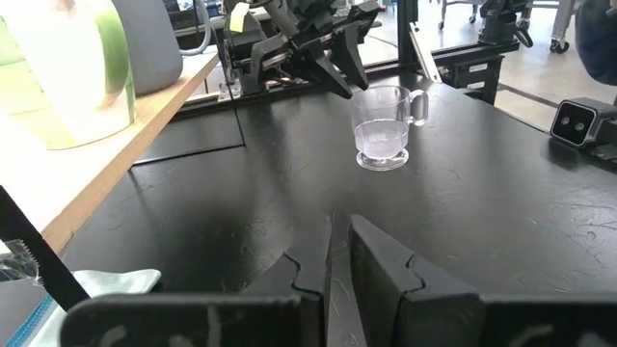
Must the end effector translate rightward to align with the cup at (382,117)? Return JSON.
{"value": true}
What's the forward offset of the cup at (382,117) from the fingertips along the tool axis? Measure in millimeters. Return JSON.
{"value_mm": 256}
